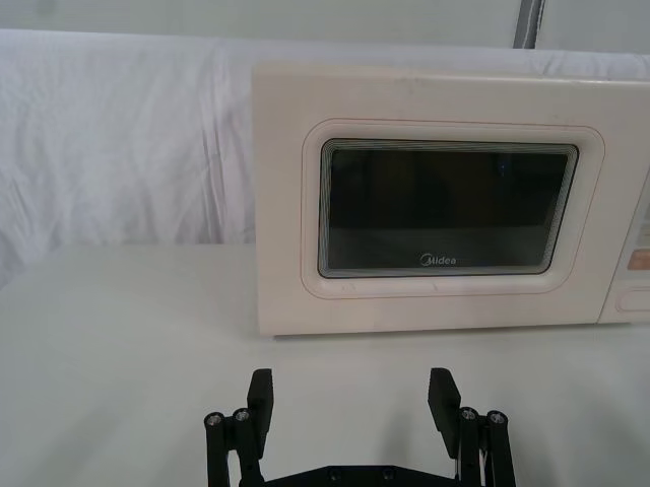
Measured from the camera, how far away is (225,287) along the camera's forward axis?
495 mm

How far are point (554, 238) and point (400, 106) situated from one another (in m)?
0.199

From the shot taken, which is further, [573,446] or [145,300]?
[145,300]

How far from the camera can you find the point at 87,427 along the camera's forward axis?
302 millimetres

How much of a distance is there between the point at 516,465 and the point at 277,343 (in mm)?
224

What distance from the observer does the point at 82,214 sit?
665mm

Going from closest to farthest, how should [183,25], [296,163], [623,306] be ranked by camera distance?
[296,163], [623,306], [183,25]

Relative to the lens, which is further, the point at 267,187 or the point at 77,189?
the point at 77,189

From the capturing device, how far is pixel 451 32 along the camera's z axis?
0.840m

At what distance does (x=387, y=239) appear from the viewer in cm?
36.0

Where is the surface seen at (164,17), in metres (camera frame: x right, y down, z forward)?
(-0.317, -0.440, 0.771)

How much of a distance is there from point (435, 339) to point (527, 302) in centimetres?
9.8

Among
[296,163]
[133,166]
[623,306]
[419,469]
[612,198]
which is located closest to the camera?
[419,469]

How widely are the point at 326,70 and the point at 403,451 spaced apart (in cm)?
28.2

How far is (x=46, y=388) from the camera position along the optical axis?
33.7 centimetres

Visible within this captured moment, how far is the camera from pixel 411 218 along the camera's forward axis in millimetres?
354

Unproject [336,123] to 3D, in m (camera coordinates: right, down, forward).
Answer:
(0.007, -0.093, 0.308)

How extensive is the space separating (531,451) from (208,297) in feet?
1.156

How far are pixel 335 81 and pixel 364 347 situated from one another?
9.49 inches

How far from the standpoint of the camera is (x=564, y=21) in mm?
843

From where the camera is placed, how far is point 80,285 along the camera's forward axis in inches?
19.42

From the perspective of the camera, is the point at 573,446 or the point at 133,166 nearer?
the point at 573,446

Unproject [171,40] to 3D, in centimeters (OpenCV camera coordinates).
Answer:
(-23.1, -30.2, 58.8)
